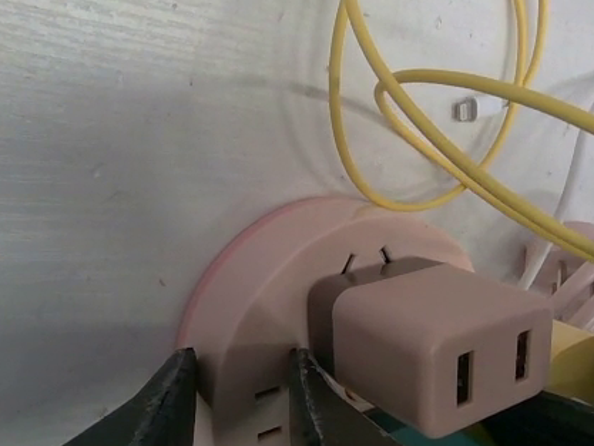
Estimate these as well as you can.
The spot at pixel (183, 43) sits 0.139 m from the camera.
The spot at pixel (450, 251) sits 0.170 m from the camera.
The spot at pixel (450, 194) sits 0.207 m from the camera.
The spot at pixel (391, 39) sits 0.177 m from the camera.
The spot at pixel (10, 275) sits 0.127 m from the camera.
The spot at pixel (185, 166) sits 0.146 m from the camera.
